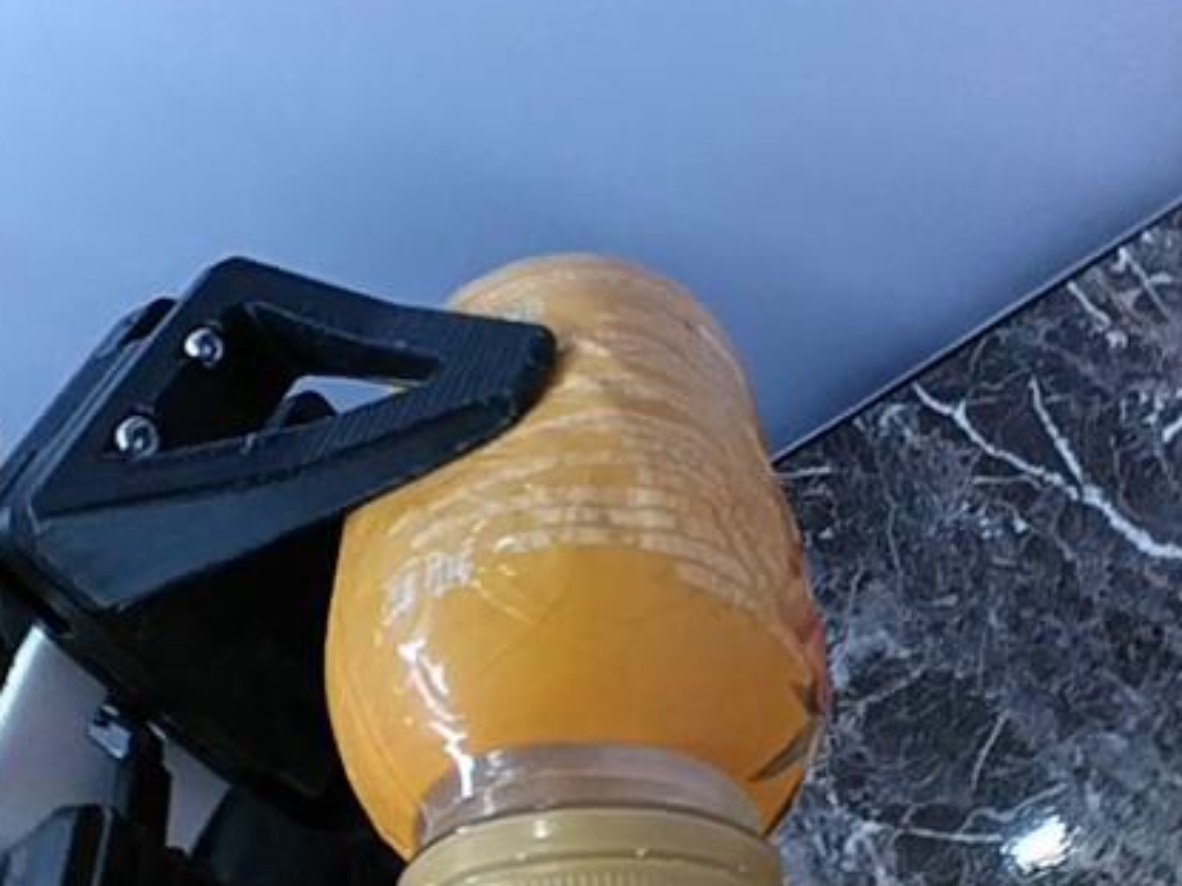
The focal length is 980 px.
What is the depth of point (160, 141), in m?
0.413
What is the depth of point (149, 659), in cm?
14.5
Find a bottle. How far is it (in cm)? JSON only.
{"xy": [579, 676], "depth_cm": 9.5}
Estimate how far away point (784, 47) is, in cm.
46.4
